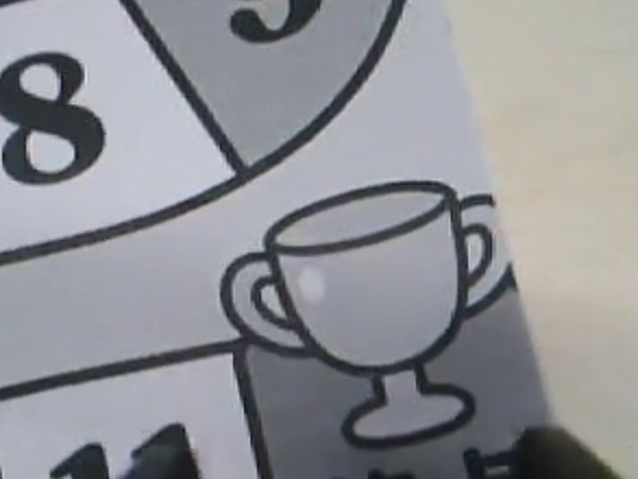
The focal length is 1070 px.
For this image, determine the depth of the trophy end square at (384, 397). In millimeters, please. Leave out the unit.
178
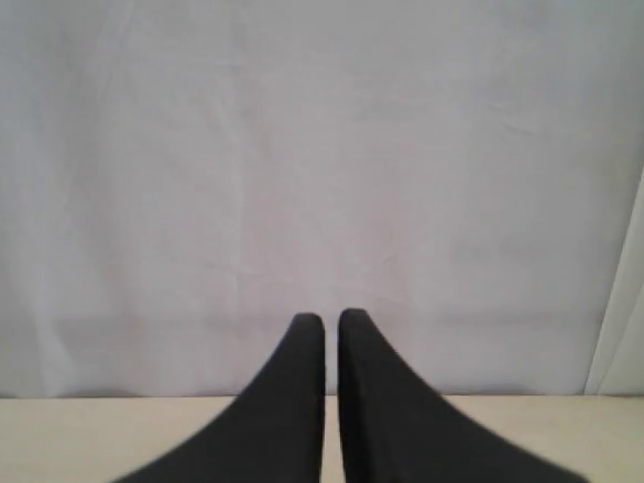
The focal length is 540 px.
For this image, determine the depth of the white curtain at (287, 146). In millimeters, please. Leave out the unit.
645
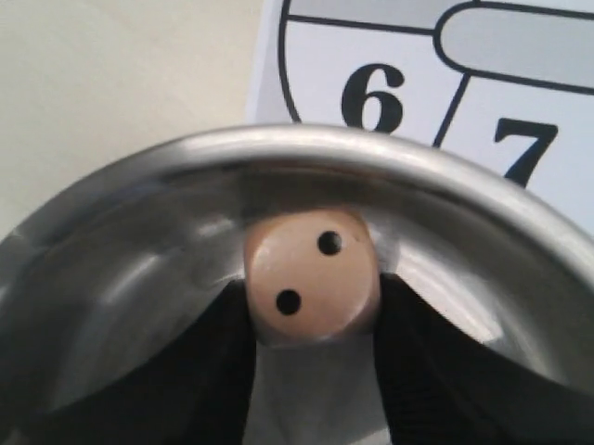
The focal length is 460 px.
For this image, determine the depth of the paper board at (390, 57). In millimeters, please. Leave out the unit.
144
